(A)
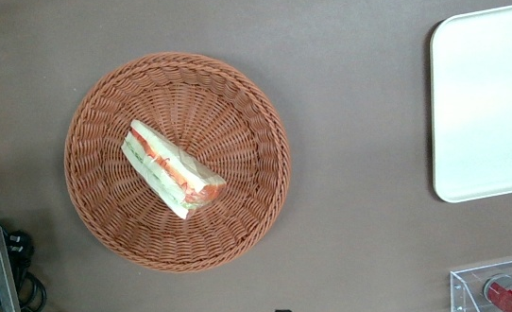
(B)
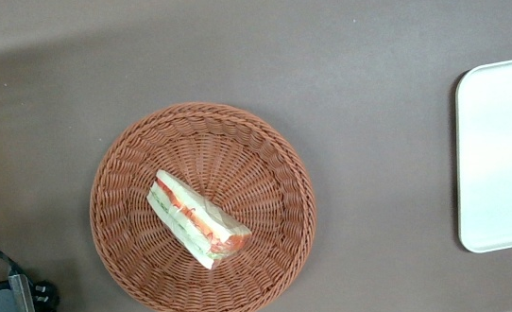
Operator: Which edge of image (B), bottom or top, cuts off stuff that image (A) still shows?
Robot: bottom
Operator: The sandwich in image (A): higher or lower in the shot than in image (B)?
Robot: higher
